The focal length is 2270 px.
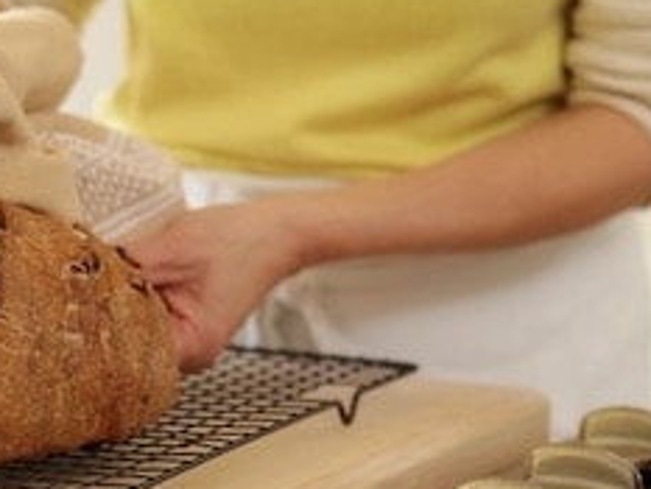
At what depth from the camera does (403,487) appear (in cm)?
98

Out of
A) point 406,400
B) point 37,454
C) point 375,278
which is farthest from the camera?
point 375,278

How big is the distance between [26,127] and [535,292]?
1.41 feet

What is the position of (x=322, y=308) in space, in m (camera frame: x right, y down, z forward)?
(0.00, 0.04, 1.32)

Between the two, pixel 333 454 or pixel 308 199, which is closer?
pixel 333 454

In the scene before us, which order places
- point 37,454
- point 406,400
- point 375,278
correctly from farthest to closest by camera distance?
point 375,278, point 406,400, point 37,454

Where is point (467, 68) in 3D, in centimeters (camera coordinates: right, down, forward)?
(8, -10, 126)

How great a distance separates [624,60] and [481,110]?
91 millimetres

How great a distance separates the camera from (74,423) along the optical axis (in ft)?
3.05

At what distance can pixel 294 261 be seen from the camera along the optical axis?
117 centimetres

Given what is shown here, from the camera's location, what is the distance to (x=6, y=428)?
0.90 m

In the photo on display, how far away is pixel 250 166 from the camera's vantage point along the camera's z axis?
4.29 feet

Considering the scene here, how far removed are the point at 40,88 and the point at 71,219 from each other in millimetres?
89

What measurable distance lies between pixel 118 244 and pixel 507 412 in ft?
0.67

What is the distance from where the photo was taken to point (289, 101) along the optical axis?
1.28m

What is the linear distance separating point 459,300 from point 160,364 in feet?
1.22

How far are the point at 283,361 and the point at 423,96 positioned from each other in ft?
0.61

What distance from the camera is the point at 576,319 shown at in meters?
1.34

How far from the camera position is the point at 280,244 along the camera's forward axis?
1.16 meters

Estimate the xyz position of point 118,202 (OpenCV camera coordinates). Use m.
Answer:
(-0.10, -0.02, 1.07)

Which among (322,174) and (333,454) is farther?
(322,174)

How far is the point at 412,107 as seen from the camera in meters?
1.28

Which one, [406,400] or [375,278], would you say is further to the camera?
[375,278]
